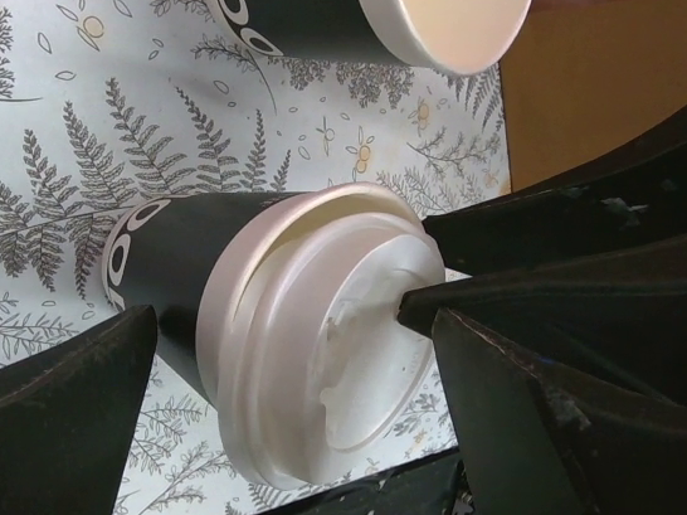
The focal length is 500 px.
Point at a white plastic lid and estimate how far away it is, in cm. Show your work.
Location: (322, 369)
Edges: (260, 481), (393, 216)
Size in the image = sqrt((393 - 260)**2 + (481 - 216)**2) = 297 px
Physical size ~ 8.3 cm
Distance from the camera = focal length * physical size / size in the image = 500 * 8.3 / 297 = 14.0 cm
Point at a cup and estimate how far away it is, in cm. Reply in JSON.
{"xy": [448, 13], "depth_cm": 14.7}
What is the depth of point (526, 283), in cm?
13.5
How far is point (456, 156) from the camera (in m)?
0.360
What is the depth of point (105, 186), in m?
0.200
